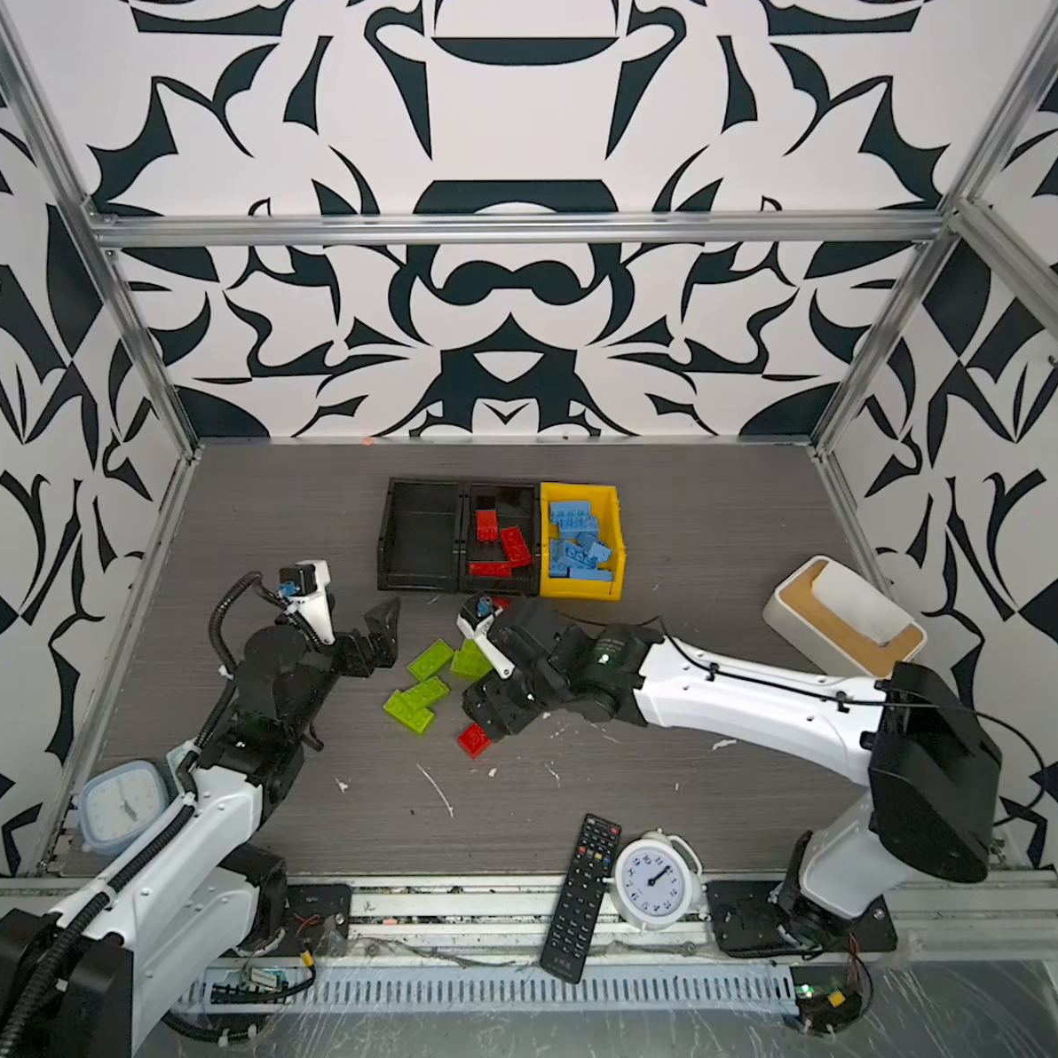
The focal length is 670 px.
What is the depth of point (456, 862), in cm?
80.1
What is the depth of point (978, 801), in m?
0.46
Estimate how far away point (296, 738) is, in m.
0.65
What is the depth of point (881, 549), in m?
1.14
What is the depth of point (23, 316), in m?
0.86
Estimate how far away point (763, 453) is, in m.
1.26
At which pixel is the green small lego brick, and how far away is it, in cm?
(434, 657), 95.9 cm
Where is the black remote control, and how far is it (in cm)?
(594, 851), 79.2 cm
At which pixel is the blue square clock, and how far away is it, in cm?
(114, 801), 80.9 cm
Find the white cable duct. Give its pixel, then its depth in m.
(319, 989), 0.717 m
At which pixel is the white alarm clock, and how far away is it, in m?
(656, 882), 0.759 m
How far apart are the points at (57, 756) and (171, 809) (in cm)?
49.5
